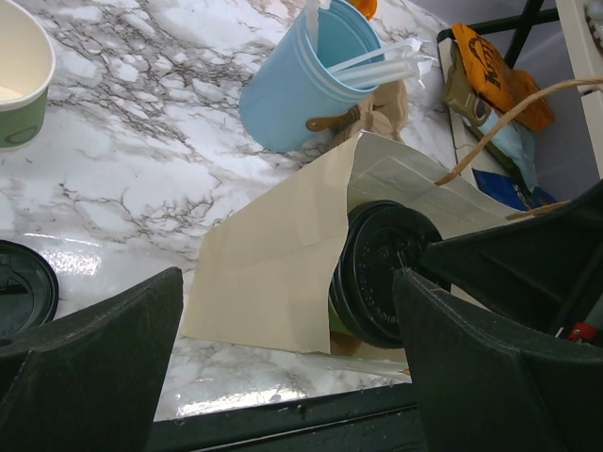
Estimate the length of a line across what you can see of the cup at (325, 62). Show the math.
Actual size ~ 18.5 cm
Endpoints: (251, 136), (367, 21)
Size in pixels = sqrt((367 - 251)**2 + (136 - 21)**2) = 163 px
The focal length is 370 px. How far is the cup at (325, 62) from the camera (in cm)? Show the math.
Depth = focal length * actual size / size in pixels = 370 * 18.5 / 163 = 42.0 cm
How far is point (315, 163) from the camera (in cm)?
20.6
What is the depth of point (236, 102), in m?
0.469
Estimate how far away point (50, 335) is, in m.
0.081
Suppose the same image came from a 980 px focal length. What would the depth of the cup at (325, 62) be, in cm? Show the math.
Depth = focal length * actual size / size in pixels = 980 * 18.5 / 163 = 111.2 cm
